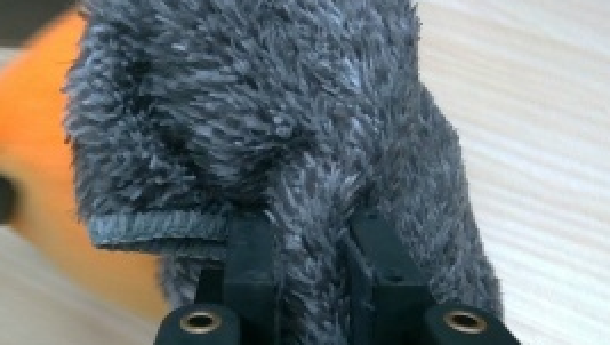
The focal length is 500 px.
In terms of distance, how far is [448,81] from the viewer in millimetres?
317

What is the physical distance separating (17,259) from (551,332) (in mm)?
247

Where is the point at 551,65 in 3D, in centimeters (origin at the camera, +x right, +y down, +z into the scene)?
(15.5, -6.7, 33.4)

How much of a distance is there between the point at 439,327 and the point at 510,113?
26.3 cm

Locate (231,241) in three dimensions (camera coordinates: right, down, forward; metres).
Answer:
(-0.013, 0.012, 0.084)

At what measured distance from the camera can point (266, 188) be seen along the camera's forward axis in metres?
0.093

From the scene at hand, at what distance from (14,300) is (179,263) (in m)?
0.161

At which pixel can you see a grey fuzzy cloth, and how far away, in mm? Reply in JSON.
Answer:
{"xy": [268, 83], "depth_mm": 90}

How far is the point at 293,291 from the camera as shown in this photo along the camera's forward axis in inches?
3.32

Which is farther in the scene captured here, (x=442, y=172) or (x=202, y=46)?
(x=442, y=172)

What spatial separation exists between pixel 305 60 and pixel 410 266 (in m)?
0.041

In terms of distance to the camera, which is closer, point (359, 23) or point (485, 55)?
point (359, 23)

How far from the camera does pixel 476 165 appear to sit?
279 mm

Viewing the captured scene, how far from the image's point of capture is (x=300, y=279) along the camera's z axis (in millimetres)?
85

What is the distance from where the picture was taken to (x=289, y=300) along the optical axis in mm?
84

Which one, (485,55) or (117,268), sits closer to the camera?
(117,268)

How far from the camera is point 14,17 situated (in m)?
0.301

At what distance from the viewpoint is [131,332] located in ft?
0.675
